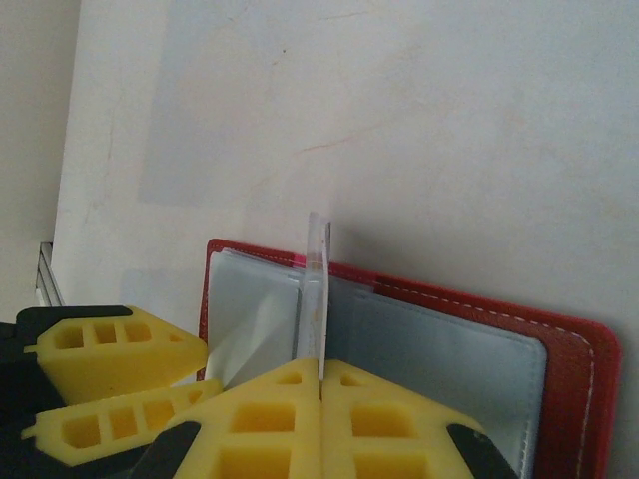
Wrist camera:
[INFO] camera distance the surface at (276, 269) minus the surface at (606, 292): 6 cm
[INFO] camera distance the surface at (195, 204) minus the surface at (618, 300): 14 cm
[INFO] camera distance the surface at (380, 309) minus the surface at (590, 361): 4 cm
[INFO] the surface at (548, 75) → the surface at (195, 204) length: 17 cm
